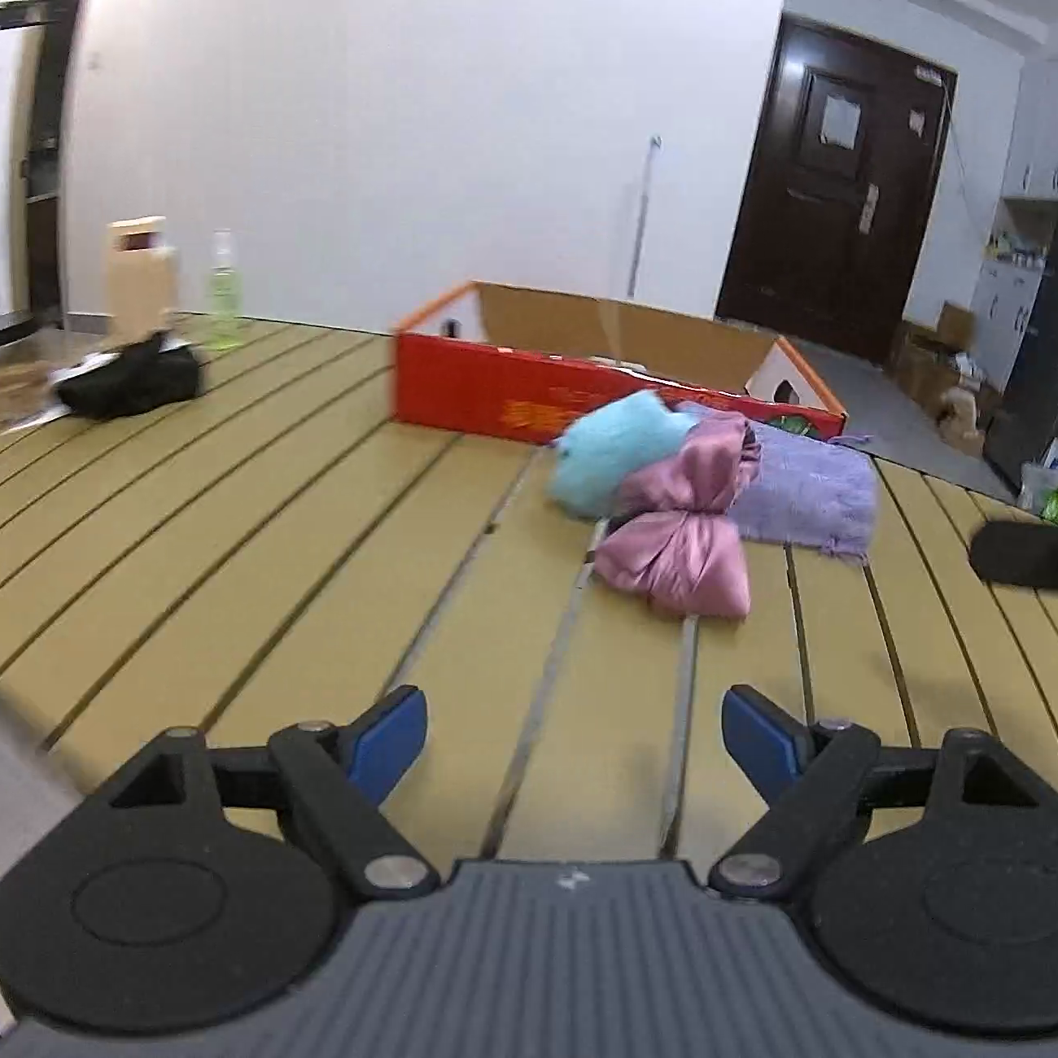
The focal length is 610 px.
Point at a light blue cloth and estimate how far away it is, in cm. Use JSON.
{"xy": [619, 461], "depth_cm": 31.9}
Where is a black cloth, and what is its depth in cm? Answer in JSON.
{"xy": [131, 379], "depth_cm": 38.8}
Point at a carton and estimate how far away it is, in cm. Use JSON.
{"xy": [139, 273], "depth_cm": 47.2}
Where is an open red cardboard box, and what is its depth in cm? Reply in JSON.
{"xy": [615, 371], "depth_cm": 40.0}
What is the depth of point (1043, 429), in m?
1.830
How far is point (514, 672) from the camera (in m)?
0.254
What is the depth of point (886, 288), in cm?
322.3
